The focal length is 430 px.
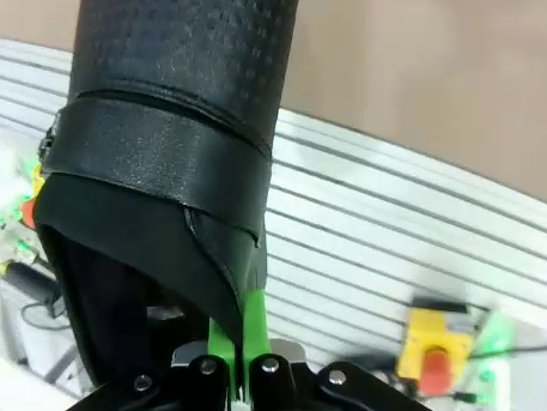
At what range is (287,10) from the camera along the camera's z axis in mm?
116

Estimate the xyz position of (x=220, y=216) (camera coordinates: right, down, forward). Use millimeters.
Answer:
(-13, 3, 108)

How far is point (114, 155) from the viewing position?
9.9cm

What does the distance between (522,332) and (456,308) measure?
0.10m

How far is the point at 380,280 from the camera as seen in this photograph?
488mm

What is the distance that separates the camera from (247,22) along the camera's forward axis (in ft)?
0.34

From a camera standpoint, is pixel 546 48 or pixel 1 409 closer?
pixel 546 48

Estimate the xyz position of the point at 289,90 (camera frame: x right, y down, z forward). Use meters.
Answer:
(0.011, -0.074, 0.275)

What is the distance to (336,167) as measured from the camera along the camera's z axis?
43.8 cm

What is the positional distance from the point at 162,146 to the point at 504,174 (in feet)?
0.79

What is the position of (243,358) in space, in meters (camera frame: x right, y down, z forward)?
(-0.008, 0.042, 0.114)

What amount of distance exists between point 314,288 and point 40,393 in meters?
0.62

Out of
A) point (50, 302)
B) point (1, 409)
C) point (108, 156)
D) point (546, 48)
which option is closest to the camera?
point (108, 156)

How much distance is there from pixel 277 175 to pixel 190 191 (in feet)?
1.19

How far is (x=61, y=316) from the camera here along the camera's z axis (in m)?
0.68

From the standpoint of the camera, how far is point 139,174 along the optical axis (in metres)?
0.10

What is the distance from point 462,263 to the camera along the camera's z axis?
1.463 ft

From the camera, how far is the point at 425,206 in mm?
430

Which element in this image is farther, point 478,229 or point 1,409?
point 1,409

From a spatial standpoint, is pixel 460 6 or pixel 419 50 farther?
pixel 419 50

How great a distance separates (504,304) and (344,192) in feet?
0.78

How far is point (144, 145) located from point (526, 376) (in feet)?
1.68

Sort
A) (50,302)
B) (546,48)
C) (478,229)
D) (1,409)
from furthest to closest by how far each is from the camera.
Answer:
(1,409) > (50,302) > (478,229) > (546,48)
